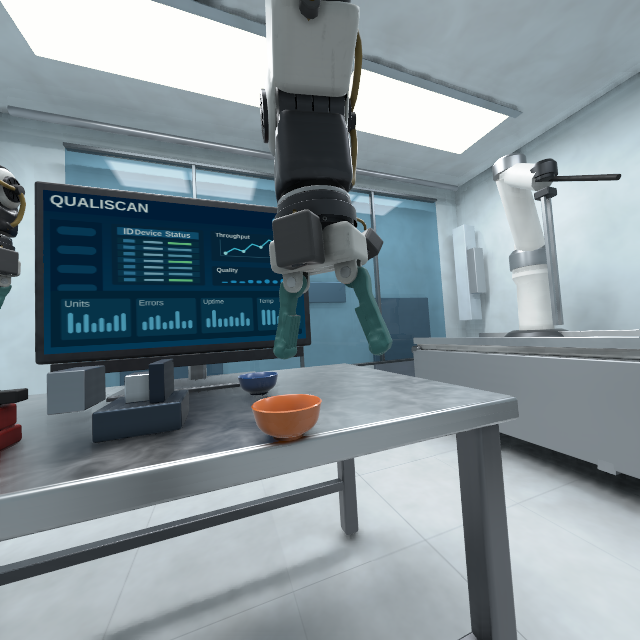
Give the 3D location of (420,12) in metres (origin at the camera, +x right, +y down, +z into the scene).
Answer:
(0.660, -2.018, 1.780)

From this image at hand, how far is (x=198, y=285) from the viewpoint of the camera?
95.8 centimetres

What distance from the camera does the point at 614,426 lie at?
1325 mm

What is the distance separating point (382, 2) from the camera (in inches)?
67.47

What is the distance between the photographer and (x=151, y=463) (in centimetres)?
35.3

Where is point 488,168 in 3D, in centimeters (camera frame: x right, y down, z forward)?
(223.6, -201.1, 359.8)

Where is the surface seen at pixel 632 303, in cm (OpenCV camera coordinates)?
(275.4, -14.5, 239.0)

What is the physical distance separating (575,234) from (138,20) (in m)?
4.018

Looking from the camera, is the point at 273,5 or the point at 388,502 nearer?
the point at 273,5

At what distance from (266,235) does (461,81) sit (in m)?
2.531

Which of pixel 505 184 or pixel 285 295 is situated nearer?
pixel 285 295

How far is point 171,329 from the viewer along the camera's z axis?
91.9 cm

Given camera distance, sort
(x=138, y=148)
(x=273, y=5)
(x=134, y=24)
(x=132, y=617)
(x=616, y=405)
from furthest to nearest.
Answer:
1. (x=138, y=148)
2. (x=134, y=24)
3. (x=616, y=405)
4. (x=132, y=617)
5. (x=273, y=5)

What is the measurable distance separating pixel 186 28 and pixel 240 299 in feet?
6.810

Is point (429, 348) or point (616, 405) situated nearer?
point (616, 405)

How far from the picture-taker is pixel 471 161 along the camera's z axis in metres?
3.434

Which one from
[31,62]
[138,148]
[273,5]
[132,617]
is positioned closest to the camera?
[273,5]

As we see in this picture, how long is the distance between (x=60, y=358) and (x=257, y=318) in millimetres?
594

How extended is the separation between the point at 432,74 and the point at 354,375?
8.737 ft

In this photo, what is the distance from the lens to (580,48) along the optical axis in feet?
6.811

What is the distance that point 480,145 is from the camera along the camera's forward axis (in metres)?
3.136

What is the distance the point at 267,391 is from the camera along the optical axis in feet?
2.456

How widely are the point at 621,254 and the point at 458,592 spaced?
10.161 feet
